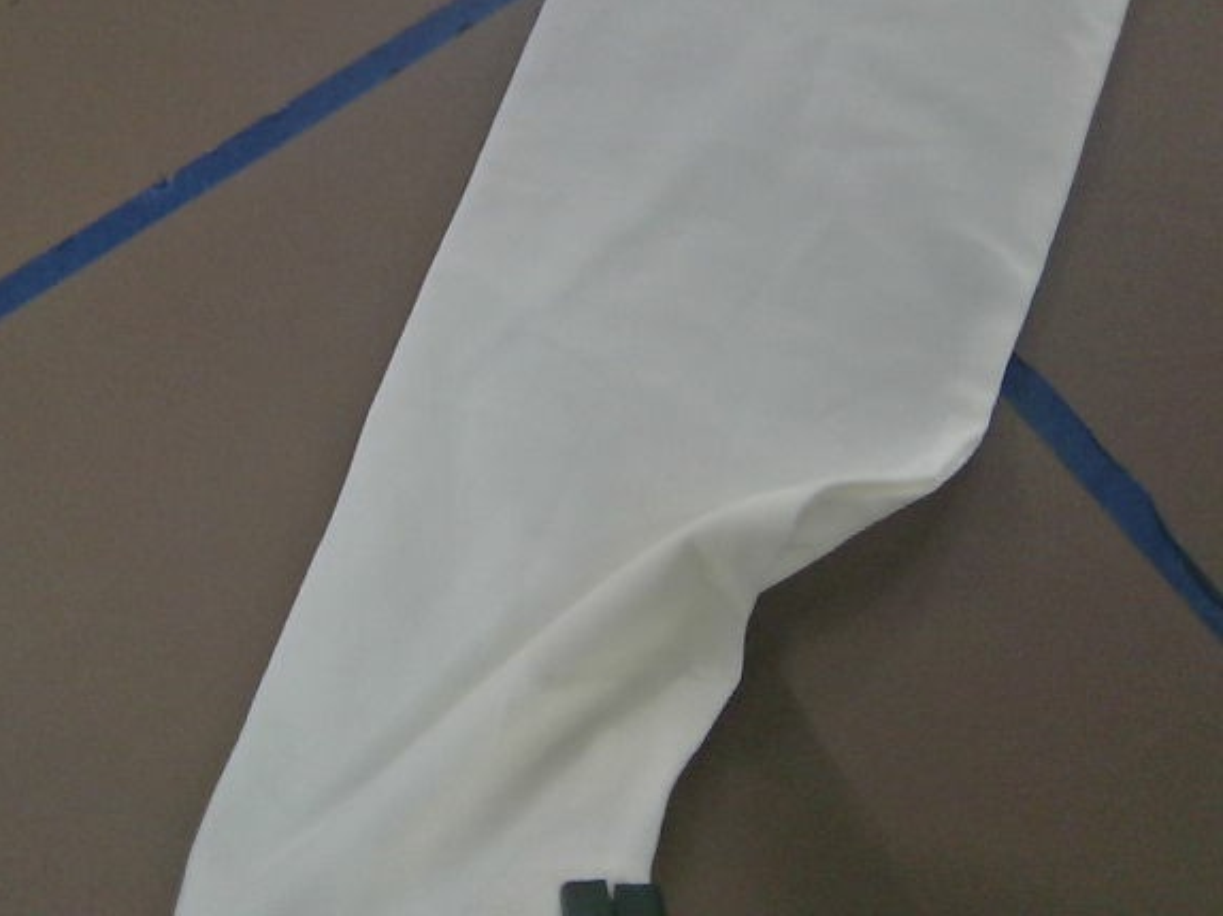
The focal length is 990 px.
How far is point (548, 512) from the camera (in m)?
0.216
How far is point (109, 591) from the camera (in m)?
0.223
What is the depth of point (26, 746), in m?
0.214
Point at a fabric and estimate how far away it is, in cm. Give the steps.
Position in the image: (723, 303)
Opposite edges: (419, 303), (904, 501)
Apparent span = √((904 - 419)² + (501 - 303)²) = 524 px
True span ≈ 11.8 cm
Depth = focal length · true span / apparent span = 990 · 11.8 / 524 = 22.3 cm
